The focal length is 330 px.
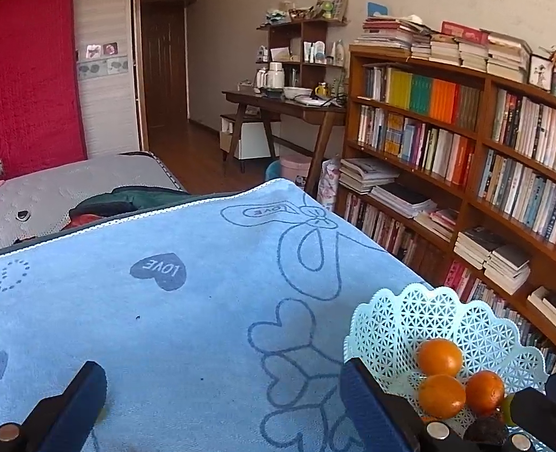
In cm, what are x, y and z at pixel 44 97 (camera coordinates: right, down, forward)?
(-191.5, -120.7, 215.6)

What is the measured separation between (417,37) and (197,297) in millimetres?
1561

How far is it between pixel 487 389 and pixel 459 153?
1.35 m

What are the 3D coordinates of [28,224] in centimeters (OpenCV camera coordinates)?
(-105.1, -4.6, 111.2)

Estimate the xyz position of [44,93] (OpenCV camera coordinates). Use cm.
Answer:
(-191.0, -124.4, 214.3)

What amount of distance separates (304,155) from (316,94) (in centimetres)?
53.8

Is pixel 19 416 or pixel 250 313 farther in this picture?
pixel 250 313

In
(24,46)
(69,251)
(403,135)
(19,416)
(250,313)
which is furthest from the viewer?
(24,46)

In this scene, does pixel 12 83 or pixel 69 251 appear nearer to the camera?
pixel 69 251

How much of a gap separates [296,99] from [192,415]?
1898 mm

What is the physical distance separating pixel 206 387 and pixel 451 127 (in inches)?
57.44

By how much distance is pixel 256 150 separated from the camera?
9.701 feet

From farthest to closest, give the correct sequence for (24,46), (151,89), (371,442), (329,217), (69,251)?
(151,89) → (24,46) → (329,217) → (69,251) → (371,442)

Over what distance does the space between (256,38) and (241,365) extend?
3394mm

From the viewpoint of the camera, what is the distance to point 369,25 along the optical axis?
145.8 cm

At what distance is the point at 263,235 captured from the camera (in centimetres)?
43.4

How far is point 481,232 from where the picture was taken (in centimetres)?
130.1

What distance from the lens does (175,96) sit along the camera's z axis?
5098mm

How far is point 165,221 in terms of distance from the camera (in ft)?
1.56

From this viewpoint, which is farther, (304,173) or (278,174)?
(278,174)

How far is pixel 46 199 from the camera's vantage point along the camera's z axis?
1353 mm

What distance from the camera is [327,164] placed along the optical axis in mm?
2009

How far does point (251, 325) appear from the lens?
302 millimetres
